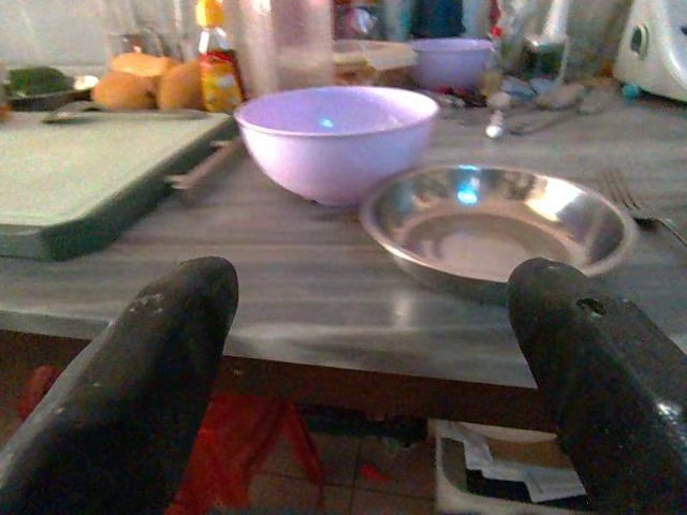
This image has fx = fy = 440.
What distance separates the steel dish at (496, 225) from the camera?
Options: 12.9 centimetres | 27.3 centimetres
27.3 centimetres
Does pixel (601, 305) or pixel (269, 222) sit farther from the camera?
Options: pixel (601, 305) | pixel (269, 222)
pixel (269, 222)
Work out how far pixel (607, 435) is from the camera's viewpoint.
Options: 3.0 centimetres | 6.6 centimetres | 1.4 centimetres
6.6 centimetres
